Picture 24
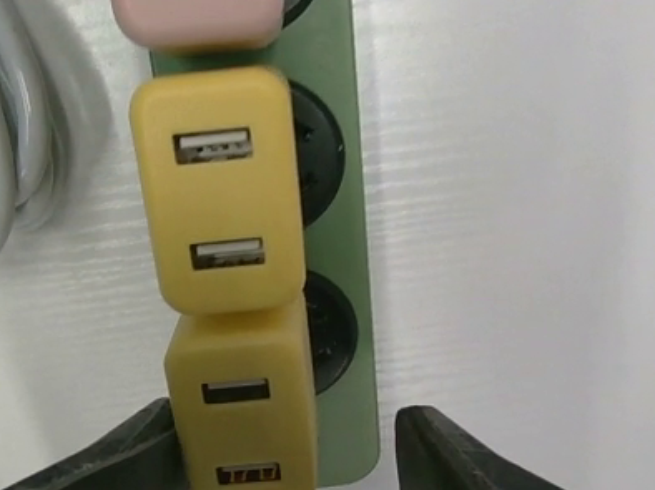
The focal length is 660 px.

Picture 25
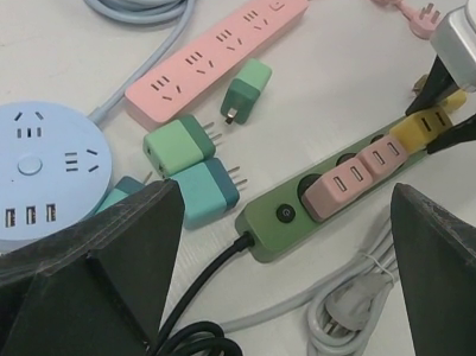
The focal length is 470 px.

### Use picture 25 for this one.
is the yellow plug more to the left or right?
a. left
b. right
b

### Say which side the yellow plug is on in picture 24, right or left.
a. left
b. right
a

